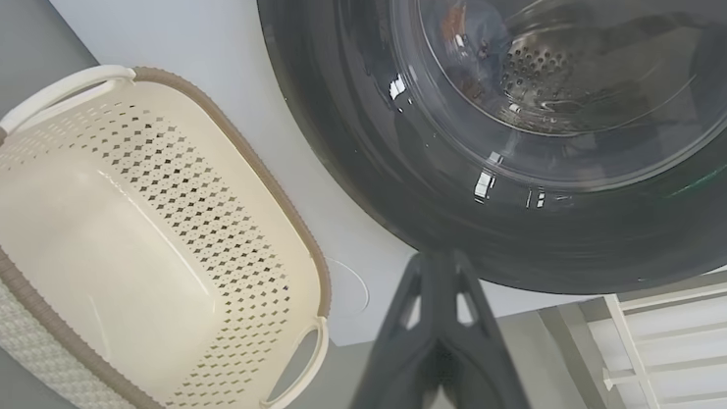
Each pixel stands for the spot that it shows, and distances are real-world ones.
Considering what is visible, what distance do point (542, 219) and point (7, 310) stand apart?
0.407 m

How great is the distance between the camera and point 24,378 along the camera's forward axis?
42.9 cm

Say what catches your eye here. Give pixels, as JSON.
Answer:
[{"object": "drum", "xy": [536, 70]}]

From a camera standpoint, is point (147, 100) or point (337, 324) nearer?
point (147, 100)

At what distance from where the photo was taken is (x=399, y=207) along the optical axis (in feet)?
1.476

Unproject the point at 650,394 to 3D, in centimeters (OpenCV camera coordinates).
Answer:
(116.5, 78.5, 175.6)

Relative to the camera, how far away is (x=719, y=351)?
156.3cm

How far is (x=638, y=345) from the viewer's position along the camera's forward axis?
5.581 ft

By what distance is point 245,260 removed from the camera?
1.854 ft

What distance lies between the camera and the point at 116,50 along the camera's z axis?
1.710ft

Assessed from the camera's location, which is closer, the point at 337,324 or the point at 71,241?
the point at 71,241

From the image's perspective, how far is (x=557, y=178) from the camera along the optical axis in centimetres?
42.9

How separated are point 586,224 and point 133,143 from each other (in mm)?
445

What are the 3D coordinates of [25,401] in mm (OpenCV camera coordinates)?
(-267, 158, 424)

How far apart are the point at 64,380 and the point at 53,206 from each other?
17.7 cm

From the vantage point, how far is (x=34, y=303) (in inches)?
12.79

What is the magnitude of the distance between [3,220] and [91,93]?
14.5 centimetres
